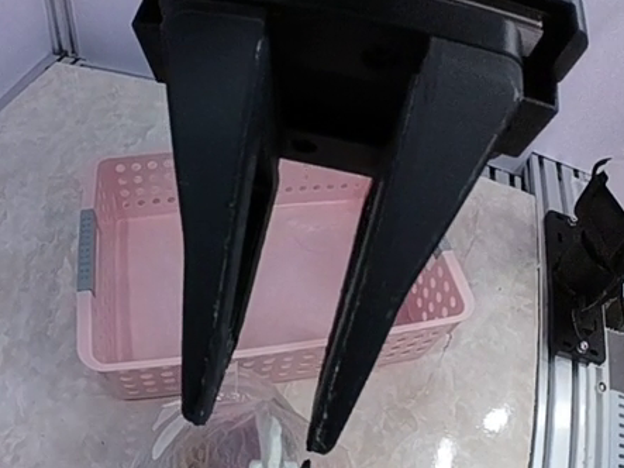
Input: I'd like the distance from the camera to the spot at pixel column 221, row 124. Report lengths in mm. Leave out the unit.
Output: 85
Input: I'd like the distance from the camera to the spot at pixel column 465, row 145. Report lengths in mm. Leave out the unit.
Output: 83
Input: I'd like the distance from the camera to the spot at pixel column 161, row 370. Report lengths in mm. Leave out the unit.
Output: 318
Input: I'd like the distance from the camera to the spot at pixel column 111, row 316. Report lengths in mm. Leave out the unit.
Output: 383
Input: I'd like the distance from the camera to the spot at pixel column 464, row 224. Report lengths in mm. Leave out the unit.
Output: 550
